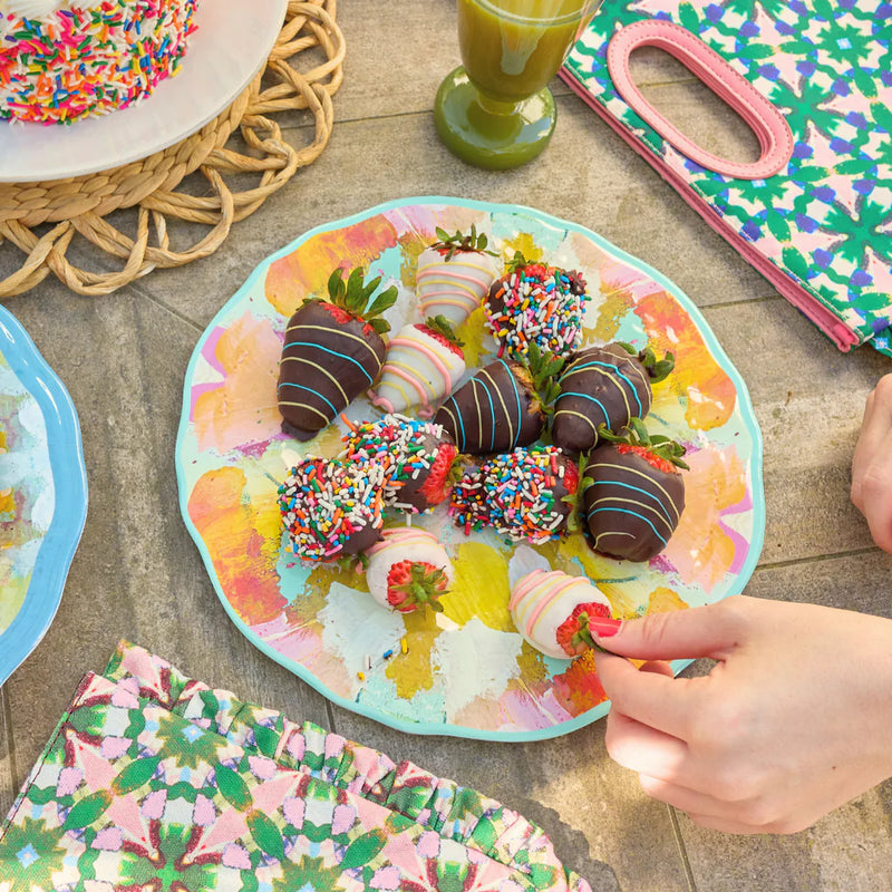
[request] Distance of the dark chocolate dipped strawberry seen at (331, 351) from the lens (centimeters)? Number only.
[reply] 52.3
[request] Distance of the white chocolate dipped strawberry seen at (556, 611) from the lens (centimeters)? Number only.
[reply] 50.8
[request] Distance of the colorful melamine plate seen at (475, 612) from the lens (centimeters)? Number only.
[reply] 52.8
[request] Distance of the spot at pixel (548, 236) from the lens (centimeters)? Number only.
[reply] 58.9
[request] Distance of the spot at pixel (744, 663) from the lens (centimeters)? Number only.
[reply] 46.2
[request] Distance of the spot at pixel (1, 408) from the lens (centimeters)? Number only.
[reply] 52.4
